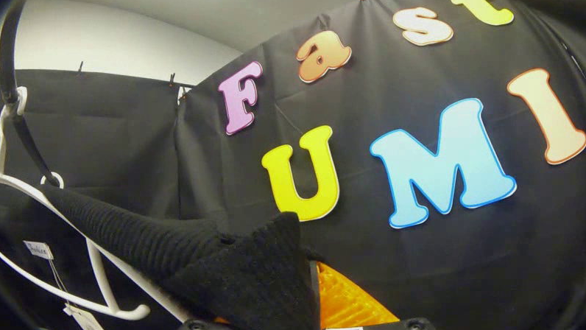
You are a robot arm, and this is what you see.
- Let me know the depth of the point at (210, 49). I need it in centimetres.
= 297.5
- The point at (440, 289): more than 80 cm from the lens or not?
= No.
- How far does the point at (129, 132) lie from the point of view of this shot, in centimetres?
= 117.7
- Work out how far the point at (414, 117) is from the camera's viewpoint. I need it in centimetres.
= 57.1
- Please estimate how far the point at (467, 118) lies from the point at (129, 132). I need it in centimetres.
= 160.9
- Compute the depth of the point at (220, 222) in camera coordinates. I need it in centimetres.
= 94.9
